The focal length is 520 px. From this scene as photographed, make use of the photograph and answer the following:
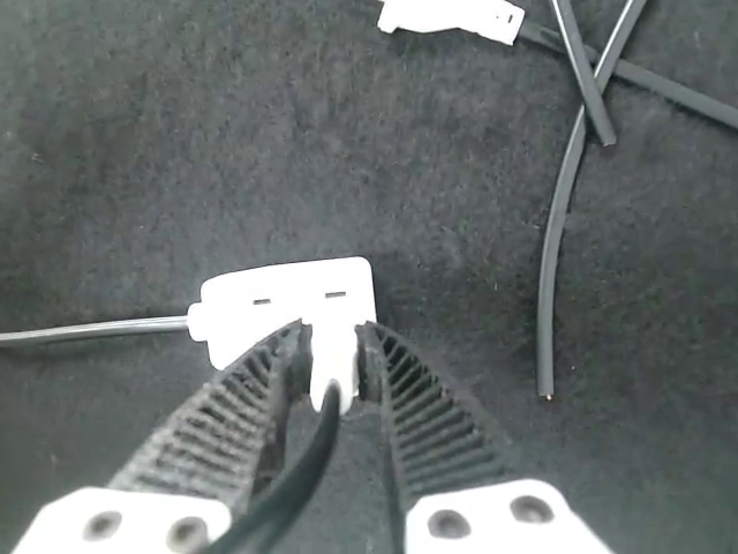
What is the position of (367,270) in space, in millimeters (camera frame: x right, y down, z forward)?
(1, 0, 145)

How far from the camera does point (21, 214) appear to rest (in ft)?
0.565

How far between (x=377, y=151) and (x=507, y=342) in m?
0.068

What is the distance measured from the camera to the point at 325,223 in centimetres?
15.9

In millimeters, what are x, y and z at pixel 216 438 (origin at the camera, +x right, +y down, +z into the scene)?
(-25, 28, 89)

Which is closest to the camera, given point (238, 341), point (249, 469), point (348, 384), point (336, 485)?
point (249, 469)

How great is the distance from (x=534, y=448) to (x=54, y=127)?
18.0 cm

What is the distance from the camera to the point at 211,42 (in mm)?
160

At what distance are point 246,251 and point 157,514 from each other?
0.325 feet

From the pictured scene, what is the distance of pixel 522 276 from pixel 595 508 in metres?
0.072

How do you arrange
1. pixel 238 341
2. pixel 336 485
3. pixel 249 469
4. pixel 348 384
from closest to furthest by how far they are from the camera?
1. pixel 249 469
2. pixel 348 384
3. pixel 238 341
4. pixel 336 485

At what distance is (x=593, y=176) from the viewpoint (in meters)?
0.148

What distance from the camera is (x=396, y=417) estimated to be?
0.311 ft

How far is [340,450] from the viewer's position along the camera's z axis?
0.538 ft

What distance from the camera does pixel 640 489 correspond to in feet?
0.503

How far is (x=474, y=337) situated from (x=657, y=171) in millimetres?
69

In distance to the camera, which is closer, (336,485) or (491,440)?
(491,440)

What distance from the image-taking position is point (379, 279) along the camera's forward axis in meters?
0.158

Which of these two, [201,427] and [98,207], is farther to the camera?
[98,207]

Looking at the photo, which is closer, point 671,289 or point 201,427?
point 201,427

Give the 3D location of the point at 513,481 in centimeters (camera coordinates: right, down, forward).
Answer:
(2.3, 3.2, 8.0)

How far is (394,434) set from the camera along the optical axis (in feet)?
0.297

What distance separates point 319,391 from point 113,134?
110mm
